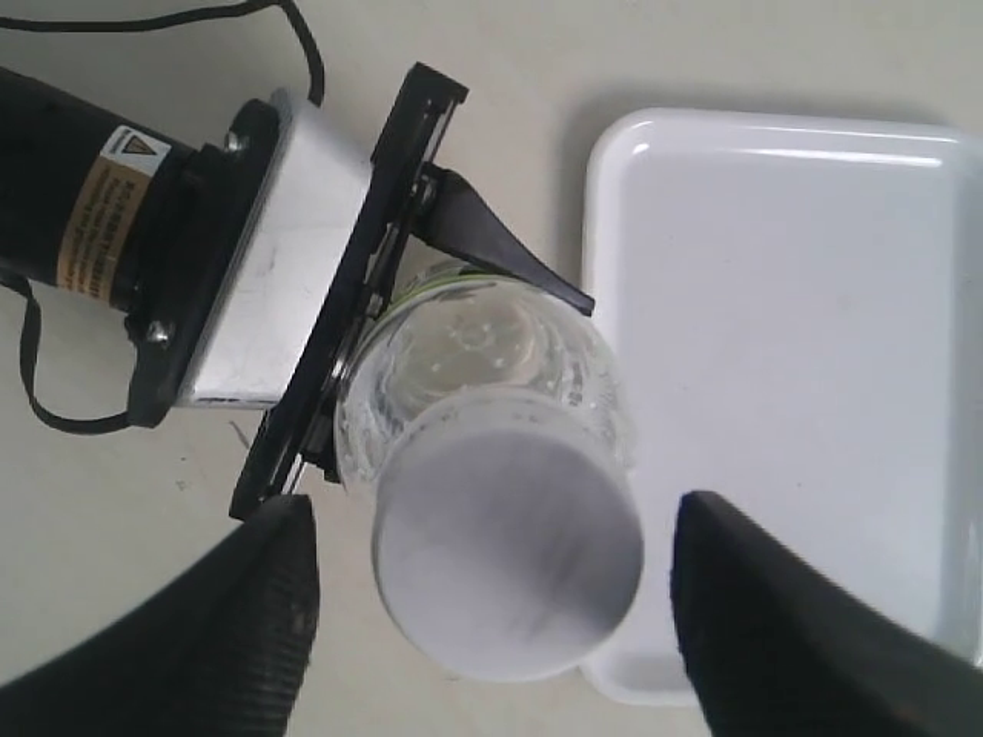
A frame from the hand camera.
**Sideways, where's the white bottle cap at <507, 565> compared to the fingertips (cm)?**
right 0.1 centimeters

